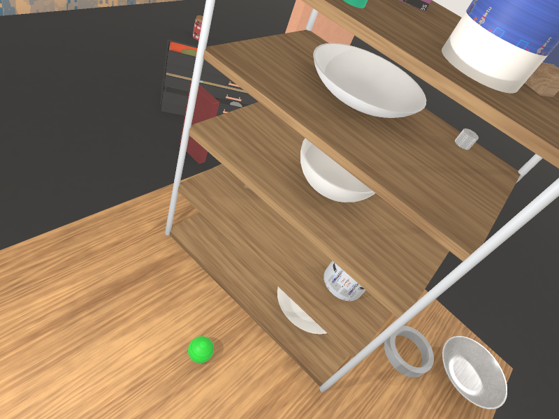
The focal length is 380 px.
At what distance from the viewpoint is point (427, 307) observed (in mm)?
897

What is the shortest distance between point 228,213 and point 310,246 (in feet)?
0.535

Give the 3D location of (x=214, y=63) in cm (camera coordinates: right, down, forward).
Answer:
(-8.8, -19.8, 51.8)

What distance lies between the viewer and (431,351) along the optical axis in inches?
30.96

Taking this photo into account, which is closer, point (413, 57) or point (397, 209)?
point (413, 57)

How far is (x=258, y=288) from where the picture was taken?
2.520ft

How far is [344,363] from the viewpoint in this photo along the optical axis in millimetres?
733

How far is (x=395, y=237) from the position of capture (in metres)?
0.593

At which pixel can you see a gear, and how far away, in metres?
(466, 139), 0.560 metres

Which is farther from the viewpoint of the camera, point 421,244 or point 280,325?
point 280,325

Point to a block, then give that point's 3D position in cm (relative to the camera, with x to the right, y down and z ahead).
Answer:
(545, 79), at (27.8, -13.5, 40.0)

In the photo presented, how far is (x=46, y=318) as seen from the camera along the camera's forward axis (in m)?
0.619

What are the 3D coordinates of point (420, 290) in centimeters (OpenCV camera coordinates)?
(19.7, 11.2, 53.5)

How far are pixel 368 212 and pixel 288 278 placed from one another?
17.1 cm

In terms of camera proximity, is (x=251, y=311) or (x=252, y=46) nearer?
(x=252, y=46)

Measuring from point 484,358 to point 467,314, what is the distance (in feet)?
4.895

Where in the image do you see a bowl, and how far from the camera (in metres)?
(474, 372), 0.811 metres

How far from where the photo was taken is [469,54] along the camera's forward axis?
36.4cm

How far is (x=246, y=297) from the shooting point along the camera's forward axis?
74.6cm

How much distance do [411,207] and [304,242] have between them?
0.305 meters
